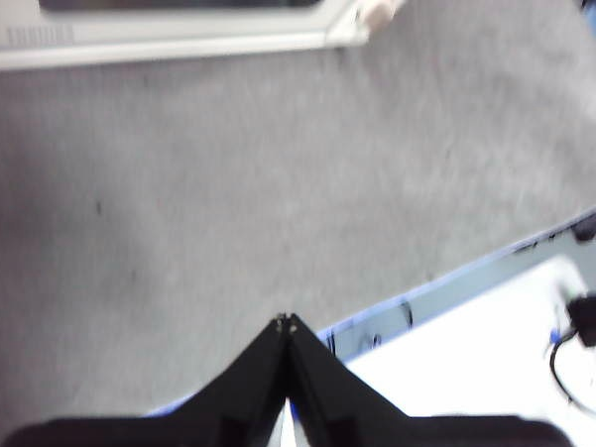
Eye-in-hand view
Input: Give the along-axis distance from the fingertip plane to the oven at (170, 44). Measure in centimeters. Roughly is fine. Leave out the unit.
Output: 28
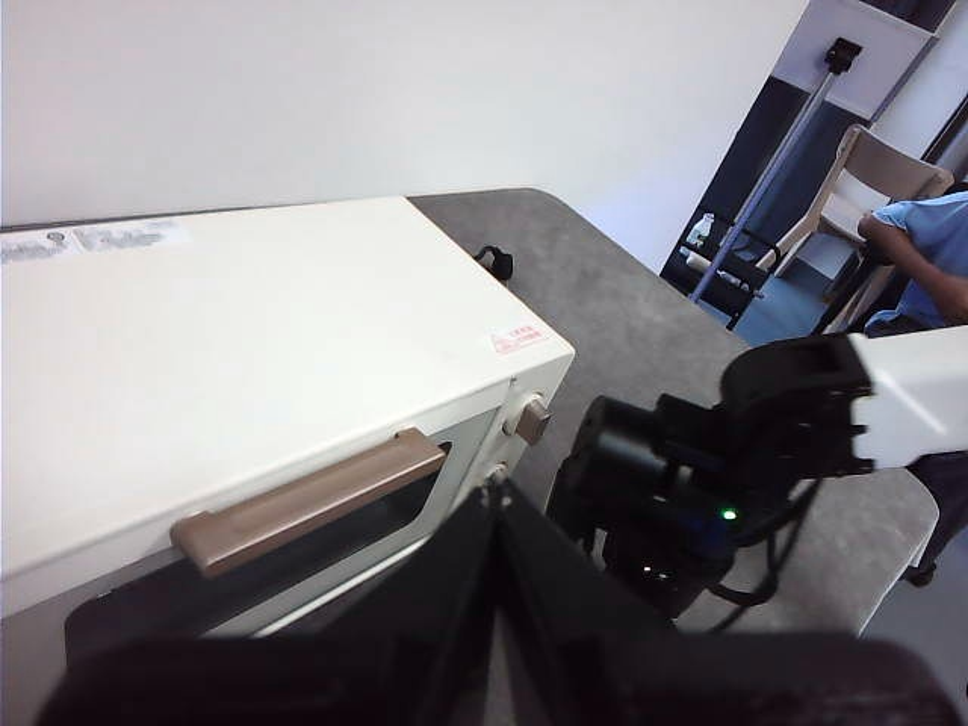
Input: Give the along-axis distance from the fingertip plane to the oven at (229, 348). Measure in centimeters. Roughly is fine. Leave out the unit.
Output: 23
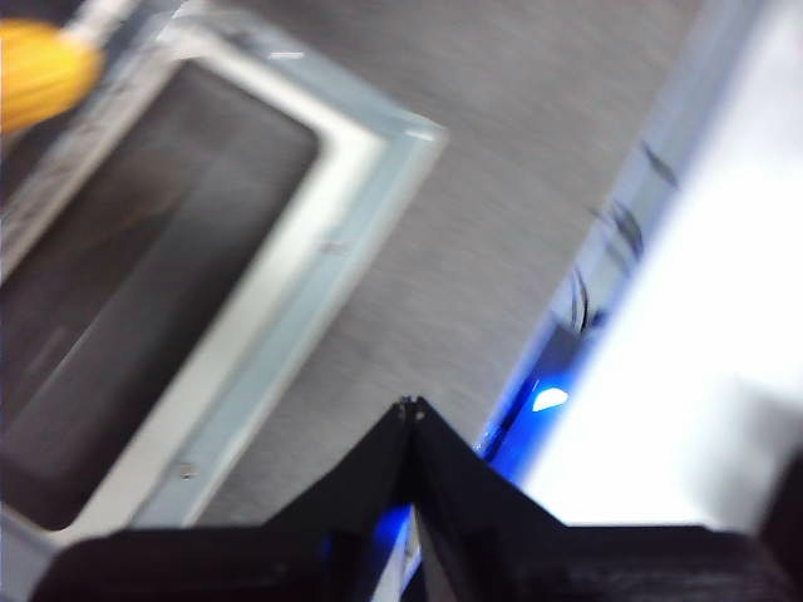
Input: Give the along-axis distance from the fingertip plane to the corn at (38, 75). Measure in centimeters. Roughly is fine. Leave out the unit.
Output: 16
